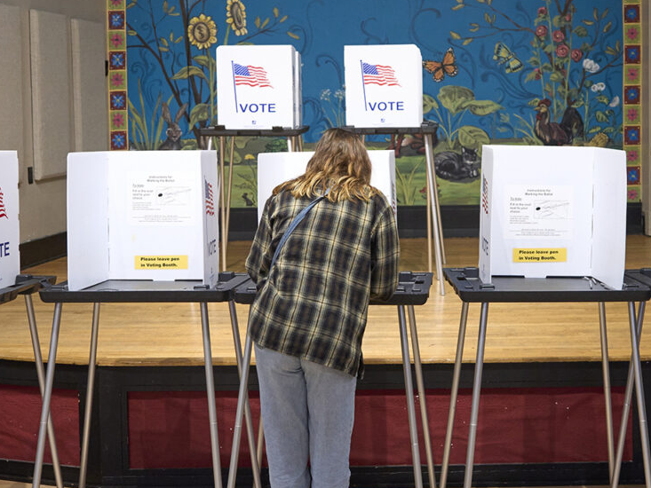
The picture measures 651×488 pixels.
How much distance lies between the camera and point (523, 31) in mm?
8062

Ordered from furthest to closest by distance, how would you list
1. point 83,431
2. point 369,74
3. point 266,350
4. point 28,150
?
1. point 28,150
2. point 369,74
3. point 83,431
4. point 266,350

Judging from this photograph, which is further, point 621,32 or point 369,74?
point 621,32

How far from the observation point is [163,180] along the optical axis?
331 centimetres

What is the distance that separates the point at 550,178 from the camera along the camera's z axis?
10.6 ft

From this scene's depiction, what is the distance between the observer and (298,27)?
8.10 metres

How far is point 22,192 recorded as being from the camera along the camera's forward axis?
6.80 m

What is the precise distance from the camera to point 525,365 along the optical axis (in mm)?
3960

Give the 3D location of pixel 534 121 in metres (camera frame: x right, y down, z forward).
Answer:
(1.47, -0.87, 8.11)

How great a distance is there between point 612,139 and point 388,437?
4.82 m

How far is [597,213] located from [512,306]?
2194 mm

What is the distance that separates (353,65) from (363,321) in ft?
9.75

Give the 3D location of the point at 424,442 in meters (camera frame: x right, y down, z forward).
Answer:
(0.33, 0.65, 3.75)

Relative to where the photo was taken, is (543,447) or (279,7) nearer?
(543,447)

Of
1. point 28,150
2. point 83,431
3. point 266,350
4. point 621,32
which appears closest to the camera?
point 266,350

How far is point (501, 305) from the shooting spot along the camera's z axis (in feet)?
17.5

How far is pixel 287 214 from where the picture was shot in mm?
2900

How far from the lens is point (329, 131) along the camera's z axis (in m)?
3.00

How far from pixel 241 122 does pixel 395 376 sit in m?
2.24

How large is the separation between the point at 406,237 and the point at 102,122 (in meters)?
2.27

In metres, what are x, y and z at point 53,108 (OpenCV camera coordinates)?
(-1.67, -0.83, 7.22)

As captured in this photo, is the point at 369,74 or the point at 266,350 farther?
the point at 369,74

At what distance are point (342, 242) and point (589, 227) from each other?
0.80m
